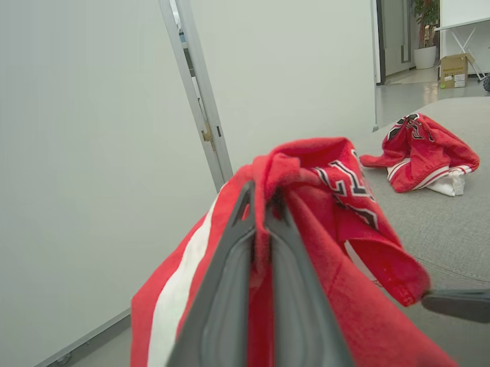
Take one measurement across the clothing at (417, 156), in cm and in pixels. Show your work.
True size ≈ 16.5 cm
Endpoints: (388, 133), (462, 192)
Apparent size = √((462 - 388)² + (192 - 133)²) = 95 px
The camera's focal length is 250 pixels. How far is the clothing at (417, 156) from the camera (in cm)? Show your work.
Distance = focal length · true size / apparent size = 250 · 16.5 / 95 = 43.4 cm
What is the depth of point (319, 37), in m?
1.002
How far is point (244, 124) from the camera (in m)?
0.859
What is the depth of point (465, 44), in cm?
275.7
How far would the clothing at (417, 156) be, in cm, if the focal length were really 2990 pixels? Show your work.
Distance = focal length · true size / apparent size = 2990 · 16.5 / 95 = 519.3 cm
